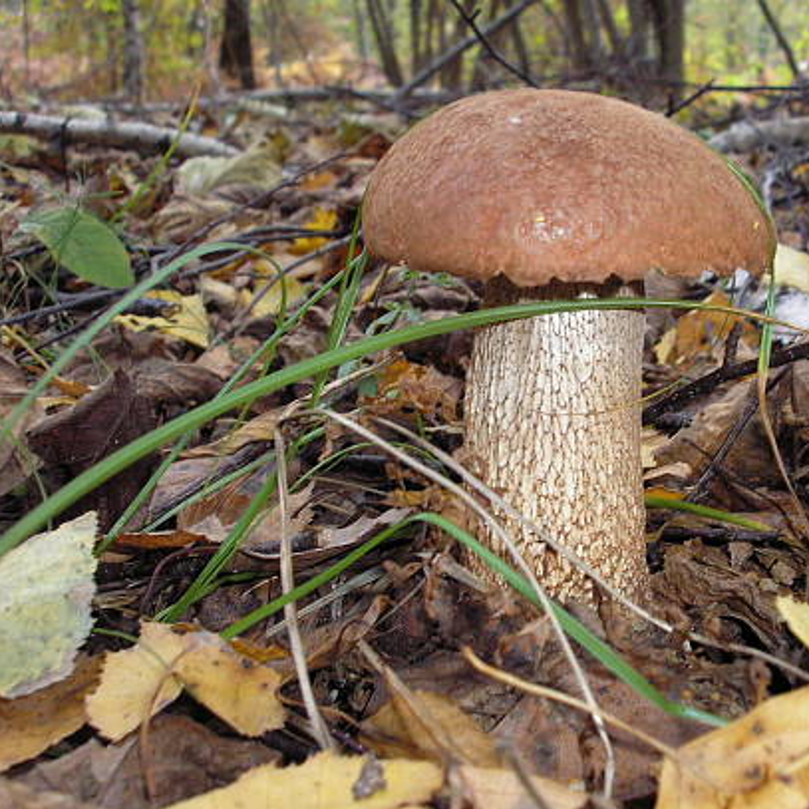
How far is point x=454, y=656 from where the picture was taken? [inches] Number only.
10.7
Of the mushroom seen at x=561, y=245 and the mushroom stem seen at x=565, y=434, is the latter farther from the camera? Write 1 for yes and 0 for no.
1
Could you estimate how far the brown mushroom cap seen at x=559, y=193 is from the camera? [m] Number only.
0.247
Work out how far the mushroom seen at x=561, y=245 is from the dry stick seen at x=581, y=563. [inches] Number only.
2.9
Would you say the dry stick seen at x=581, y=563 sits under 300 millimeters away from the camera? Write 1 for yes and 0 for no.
1
